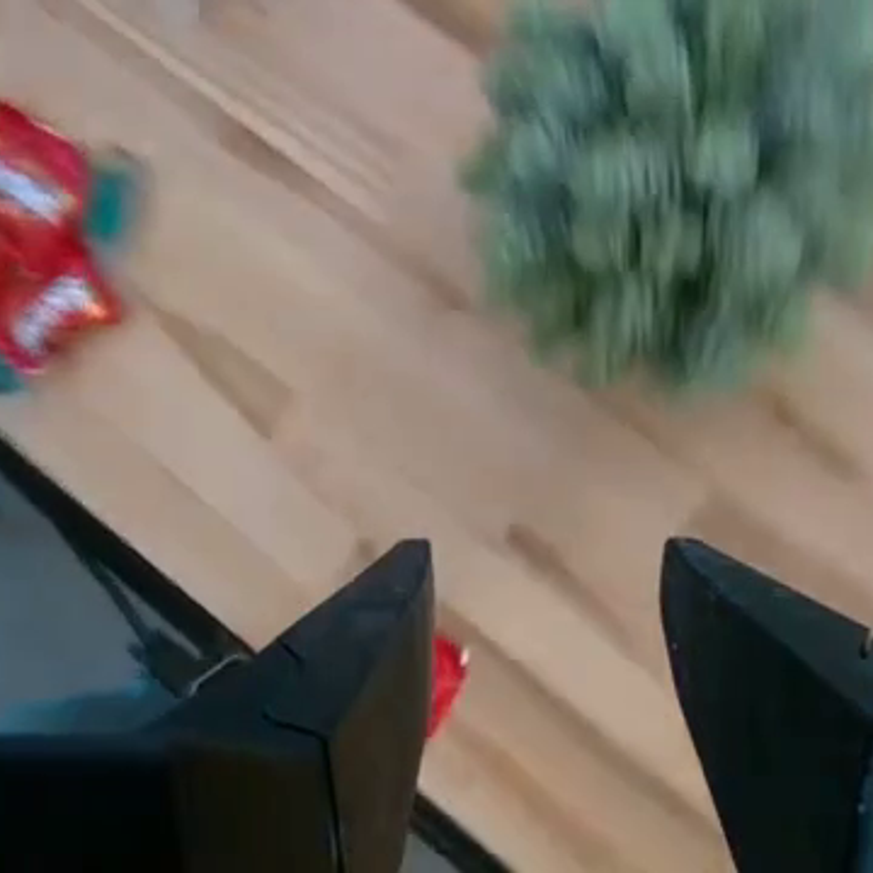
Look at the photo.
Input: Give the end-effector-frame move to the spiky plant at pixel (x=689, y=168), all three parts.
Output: right by 4.6cm, up by 4.9cm and forward by 13.4cm
